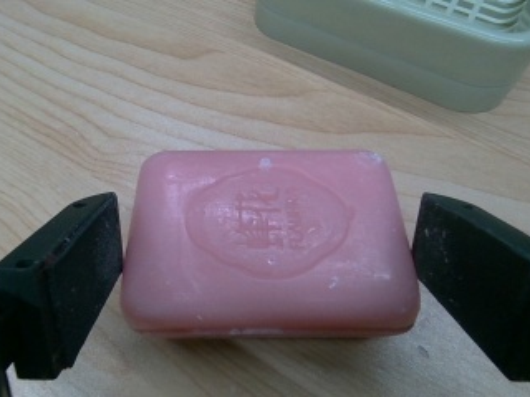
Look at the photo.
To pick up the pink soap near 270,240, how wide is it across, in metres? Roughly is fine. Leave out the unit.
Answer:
0.07
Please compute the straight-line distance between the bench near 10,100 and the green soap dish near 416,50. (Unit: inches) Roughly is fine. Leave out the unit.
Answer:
7
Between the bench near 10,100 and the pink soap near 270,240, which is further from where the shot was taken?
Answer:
bench
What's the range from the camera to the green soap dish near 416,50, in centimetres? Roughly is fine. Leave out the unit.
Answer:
14
